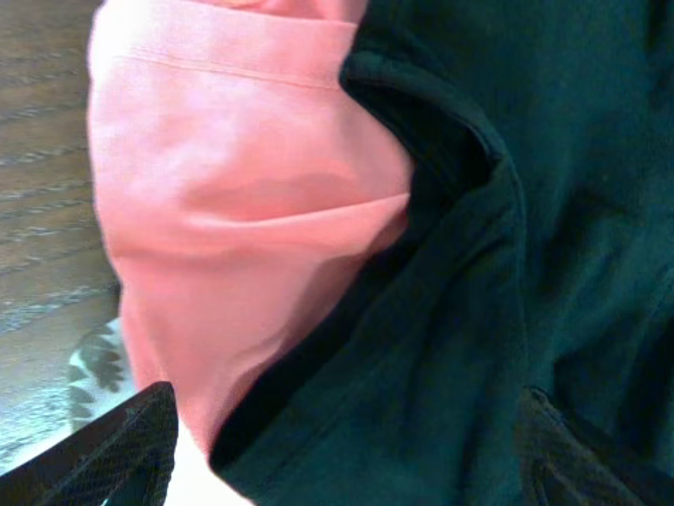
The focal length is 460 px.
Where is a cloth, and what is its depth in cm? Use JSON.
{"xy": [254, 172], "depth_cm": 11.1}
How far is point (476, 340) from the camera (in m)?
0.118
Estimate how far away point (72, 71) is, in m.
0.125
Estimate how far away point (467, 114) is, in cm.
11.3
